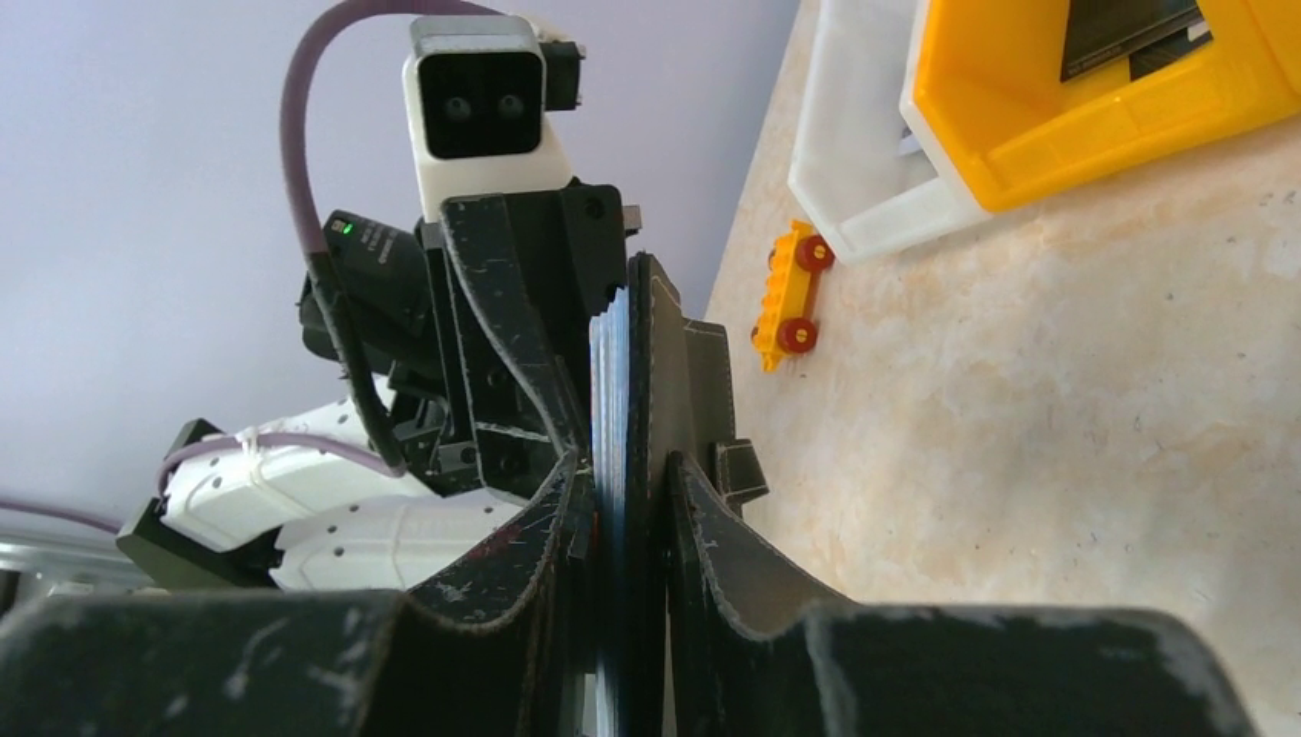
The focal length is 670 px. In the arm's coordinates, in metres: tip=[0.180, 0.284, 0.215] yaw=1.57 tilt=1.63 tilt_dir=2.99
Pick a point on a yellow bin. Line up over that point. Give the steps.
Yellow bin: at (1036, 134)
Where the gripper would land: (1266, 626)
Offset right in the picture ≈ 0.069 m (as if seen from straight overhead; perspective puts the point's pixel left of the landing spot)
Offset up in the picture ≈ 0.167 m
Picture right, in the arm's axes = (cos(yaw), sin(yaw)) = (cos(1.57), sin(1.57)) = (0.001, 1.000)
Picture up, in the arm's axes = (-sin(yaw), cos(yaw)) = (-1.000, 0.001)
Move = offset right · picture right + offset up · picture up = 0.069 · (0.001, 1.000) + 0.167 · (-1.000, 0.001) = (-0.167, 0.069) m
New position = tip + move = (0.180, 0.284) + (-0.167, 0.069) = (0.013, 0.353) m
Distance to move = √((-0.167)² + 0.069²) = 0.181 m
Lined up to begin with (within 0.02 m)? 0.181 ≥ 0.02, so no
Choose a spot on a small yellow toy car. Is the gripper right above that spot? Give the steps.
Small yellow toy car: at (783, 337)
Where the gripper would land: (1266, 626)
Offset right in the picture ≈ -0.139 m
Offset up in the picture ≈ 0.292 m
Picture right, in the arm's axes = (cos(yaw), sin(yaw)) = (cos(1.57), sin(1.57)) = (0.001, 1.000)
Picture up, in the arm's axes = (-sin(yaw), cos(yaw)) = (-1.000, 0.001)
Move = offset right · picture right + offset up · picture up = -0.139 · (0.001, 1.000) + 0.292 · (-1.000, 0.001) = (-0.292, -0.139) m
New position = tip + move = (0.180, 0.284) + (-0.292, -0.139) = (-0.112, 0.145) m
Distance to move = √((-0.292)² + (-0.139)²) = 0.323 m
Lined up (within 0.02 m)? 0.323 ≥ 0.02, so no
